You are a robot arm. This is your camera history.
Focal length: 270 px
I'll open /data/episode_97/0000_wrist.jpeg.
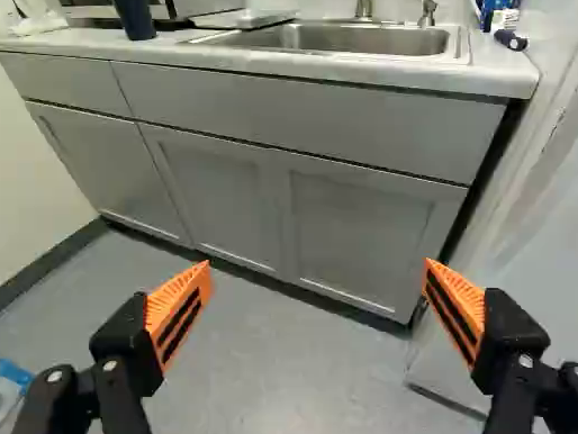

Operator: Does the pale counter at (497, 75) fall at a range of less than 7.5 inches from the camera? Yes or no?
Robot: No.
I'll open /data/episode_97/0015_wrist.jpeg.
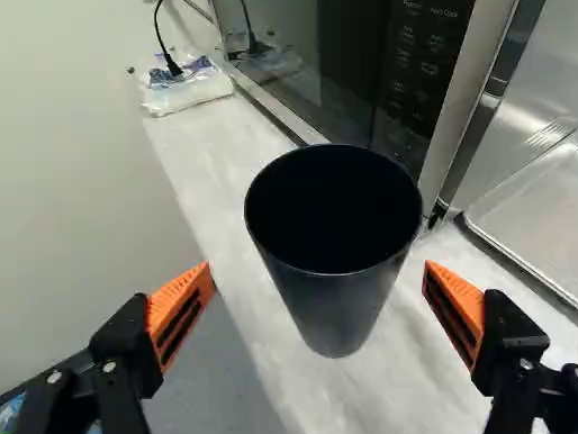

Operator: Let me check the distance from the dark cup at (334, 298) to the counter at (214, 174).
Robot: The Euclidean distance from the dark cup at (334, 298) to the counter at (214, 174) measures 13.6 inches.
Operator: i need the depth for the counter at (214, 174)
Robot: The scene depth at the counter at (214, 174) is 16.7 inches.
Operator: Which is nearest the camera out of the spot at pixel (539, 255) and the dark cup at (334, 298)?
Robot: When the spot at pixel (539, 255) and the dark cup at (334, 298) are compared by distance to the camera, the closer is the dark cup at (334, 298).
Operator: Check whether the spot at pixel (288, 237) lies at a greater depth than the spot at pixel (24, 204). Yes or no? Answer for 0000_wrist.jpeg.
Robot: No.
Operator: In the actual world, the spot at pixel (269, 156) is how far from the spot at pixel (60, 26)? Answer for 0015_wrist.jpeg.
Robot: The 3D distance between the spot at pixel (269, 156) and the spot at pixel (60, 26) comes to 16.6 inches.
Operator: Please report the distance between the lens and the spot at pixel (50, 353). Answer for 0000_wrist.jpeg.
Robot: The scene depth at the spot at pixel (50, 353) is 36.2 inches.
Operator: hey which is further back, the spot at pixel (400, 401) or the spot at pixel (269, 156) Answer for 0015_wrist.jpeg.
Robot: Comparing the spot at pixel (400, 401) with the spot at pixel (269, 156), the object at greater depth is the spot at pixel (269, 156).
